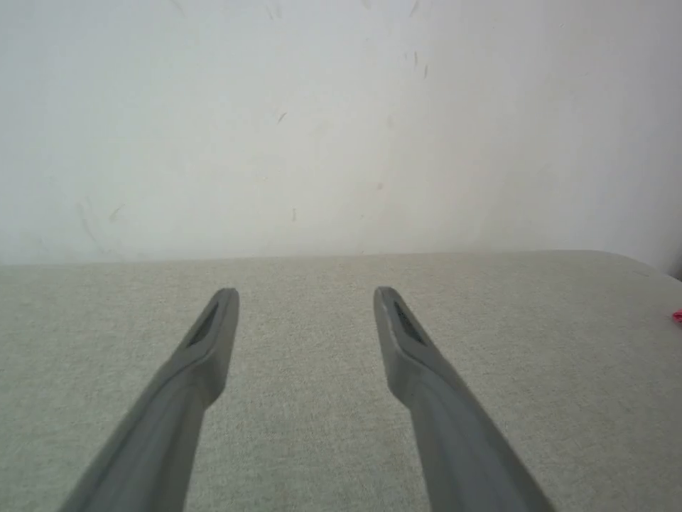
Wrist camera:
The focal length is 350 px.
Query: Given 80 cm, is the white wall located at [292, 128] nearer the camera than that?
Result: yes
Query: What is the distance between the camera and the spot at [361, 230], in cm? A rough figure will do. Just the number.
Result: 53
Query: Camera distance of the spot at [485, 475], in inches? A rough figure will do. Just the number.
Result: 2
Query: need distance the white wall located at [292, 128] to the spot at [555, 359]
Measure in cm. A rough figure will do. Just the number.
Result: 35
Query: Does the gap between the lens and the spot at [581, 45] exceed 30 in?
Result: no
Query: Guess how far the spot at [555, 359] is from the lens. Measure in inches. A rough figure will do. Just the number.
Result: 10
